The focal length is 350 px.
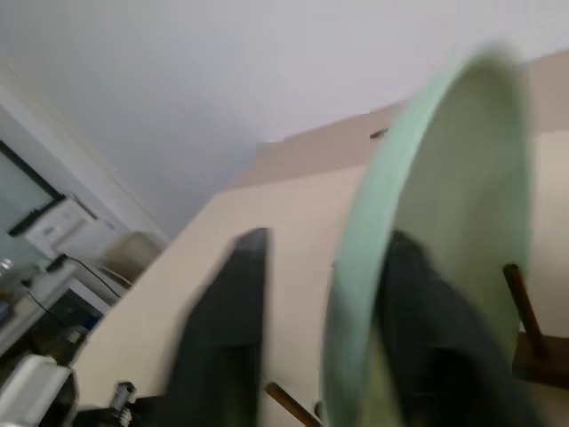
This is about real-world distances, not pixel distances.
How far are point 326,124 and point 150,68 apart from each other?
0.494 m

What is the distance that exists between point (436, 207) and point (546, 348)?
0.117 metres

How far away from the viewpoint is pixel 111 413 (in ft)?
0.821

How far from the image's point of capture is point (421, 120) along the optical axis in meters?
0.082

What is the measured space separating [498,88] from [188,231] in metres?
0.707

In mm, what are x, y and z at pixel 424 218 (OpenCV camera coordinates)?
(59, 2, 144)

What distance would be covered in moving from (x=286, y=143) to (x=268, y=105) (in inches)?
3.81

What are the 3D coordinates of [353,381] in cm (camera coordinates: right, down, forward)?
(1.5, 3.6, 7.4)

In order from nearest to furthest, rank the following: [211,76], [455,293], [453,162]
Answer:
[455,293] < [453,162] < [211,76]

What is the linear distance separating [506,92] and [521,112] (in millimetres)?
20

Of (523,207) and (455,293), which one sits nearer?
(455,293)

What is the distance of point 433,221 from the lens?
14.8 cm

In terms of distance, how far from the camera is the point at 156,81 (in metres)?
0.925

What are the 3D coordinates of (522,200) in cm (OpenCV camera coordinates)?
(12.5, -0.6, 17.9)

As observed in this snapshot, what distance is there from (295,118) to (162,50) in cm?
37.0

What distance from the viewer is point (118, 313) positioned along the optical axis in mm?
684

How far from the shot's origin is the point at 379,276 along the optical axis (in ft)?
0.238

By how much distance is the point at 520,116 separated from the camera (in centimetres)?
15.7

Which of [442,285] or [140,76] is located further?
[140,76]

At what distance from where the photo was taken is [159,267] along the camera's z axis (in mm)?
737

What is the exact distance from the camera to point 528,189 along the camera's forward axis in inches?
7.06

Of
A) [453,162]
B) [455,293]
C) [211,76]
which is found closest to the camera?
[455,293]
